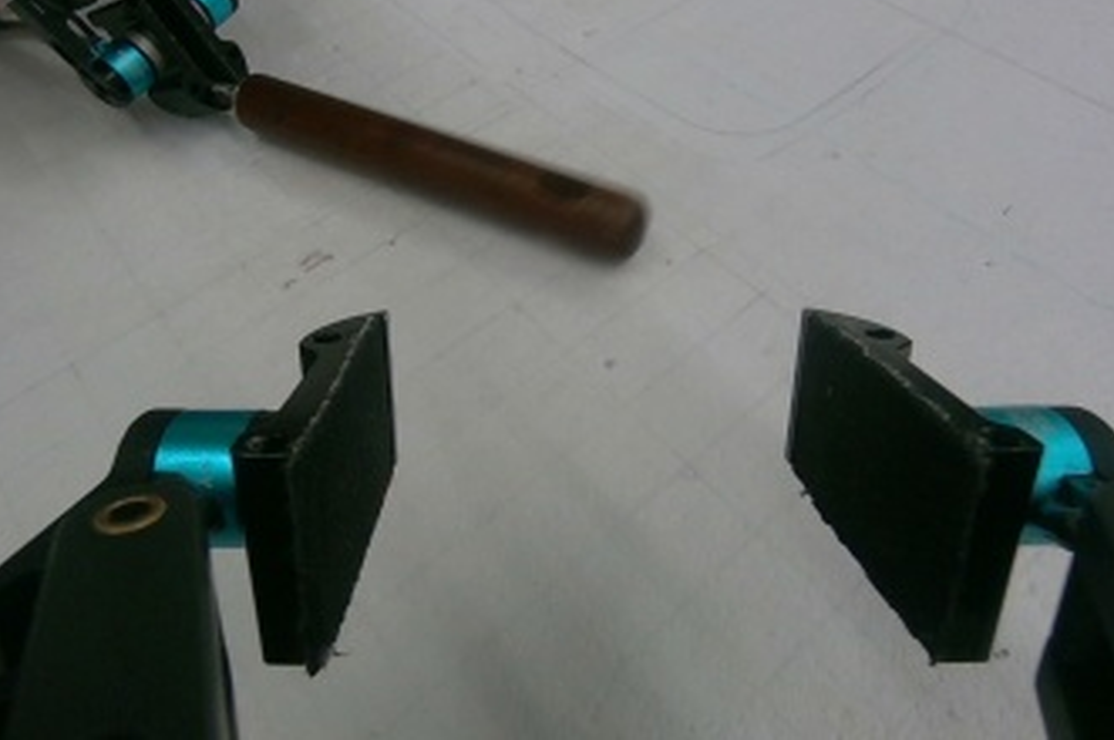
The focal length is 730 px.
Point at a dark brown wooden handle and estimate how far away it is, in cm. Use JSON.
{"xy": [496, 183], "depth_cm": 18.7}
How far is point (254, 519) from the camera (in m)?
0.068
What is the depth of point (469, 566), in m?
0.148
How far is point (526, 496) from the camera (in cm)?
15.6
